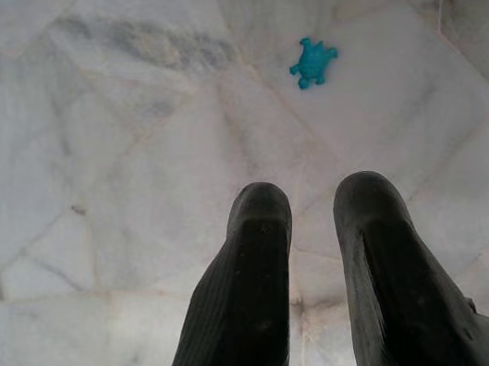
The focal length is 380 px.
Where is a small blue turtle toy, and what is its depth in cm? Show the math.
Pixel: (314, 61)
Endpoints: (299, 87), (322, 41)
Size in the image = sqrt((322 - 299)**2 + (87 - 41)**2) = 51 px
True size ~ 9.4 cm
Depth = focal length * true size / size in the image = 380 * 9.4 / 51 = 70.0 cm
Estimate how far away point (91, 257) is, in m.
0.730
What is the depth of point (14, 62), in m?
0.801
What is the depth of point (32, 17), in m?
0.810
